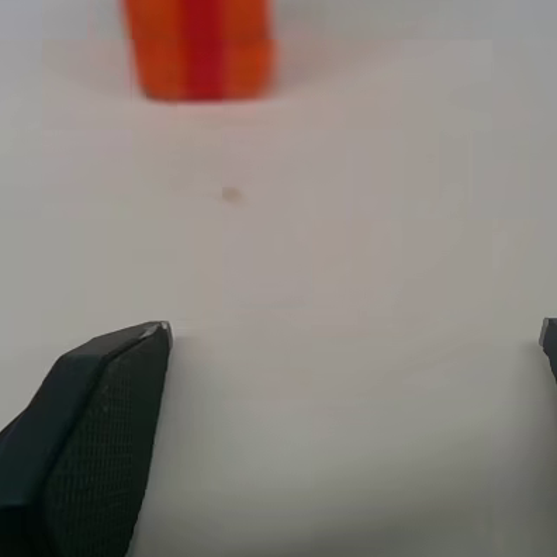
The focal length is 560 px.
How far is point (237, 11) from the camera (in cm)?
15.8
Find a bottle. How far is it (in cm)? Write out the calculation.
Pixel: (194, 2)
Edges: (128, 25), (269, 25)
Span in the image = 269 − 128 = 141 px
True span ≈ 4.1 cm
Depth = focal length × true span ÷ span in the image = 560 × 4.1 ÷ 141 = 16.3 cm
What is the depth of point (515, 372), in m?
0.101
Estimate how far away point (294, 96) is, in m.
0.171
